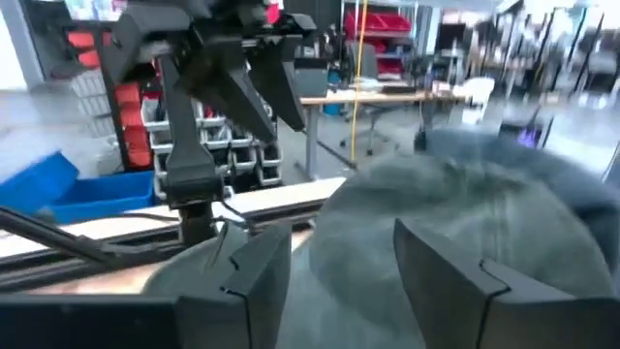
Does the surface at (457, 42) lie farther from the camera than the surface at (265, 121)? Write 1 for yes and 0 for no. 1
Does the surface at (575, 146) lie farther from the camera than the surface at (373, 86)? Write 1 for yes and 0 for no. 1
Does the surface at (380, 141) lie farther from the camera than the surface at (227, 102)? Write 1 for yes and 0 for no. 1
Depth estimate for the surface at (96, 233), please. Approx. 56 cm.
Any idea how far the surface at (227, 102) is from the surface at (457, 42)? Approx. 573 cm.
